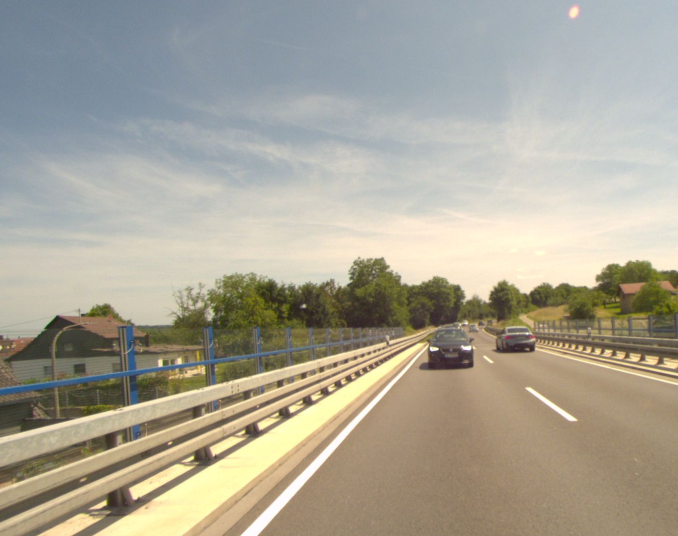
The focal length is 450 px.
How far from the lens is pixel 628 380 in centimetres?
1043

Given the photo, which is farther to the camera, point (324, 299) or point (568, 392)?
point (324, 299)

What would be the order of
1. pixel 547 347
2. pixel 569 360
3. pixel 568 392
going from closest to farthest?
pixel 568 392
pixel 569 360
pixel 547 347

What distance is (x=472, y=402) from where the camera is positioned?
892cm

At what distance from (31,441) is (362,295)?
46448 mm

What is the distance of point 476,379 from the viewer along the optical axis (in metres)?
12.8

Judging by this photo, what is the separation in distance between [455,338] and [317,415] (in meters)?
12.1

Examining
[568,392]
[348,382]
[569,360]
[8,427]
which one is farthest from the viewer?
[8,427]

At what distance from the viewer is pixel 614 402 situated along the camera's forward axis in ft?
25.7

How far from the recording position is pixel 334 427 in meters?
7.81

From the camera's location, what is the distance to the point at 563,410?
7437 millimetres

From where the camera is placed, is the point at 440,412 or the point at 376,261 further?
the point at 376,261

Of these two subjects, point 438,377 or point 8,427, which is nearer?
point 438,377

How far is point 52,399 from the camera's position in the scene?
505cm

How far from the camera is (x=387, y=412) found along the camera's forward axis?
8782 millimetres

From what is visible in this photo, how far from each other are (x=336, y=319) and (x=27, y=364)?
34.5m

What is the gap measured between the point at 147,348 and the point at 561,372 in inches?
2284

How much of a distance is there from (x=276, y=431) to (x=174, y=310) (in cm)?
8399

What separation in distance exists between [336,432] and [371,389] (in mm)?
4610

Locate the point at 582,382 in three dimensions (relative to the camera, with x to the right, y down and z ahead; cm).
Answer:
(643, 296, 1070)

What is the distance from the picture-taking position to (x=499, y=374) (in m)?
13.7

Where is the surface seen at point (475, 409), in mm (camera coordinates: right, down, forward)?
(2631, 2692, 8138)

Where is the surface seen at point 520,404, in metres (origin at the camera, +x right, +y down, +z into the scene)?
(3.65, 2.71, 8.36)
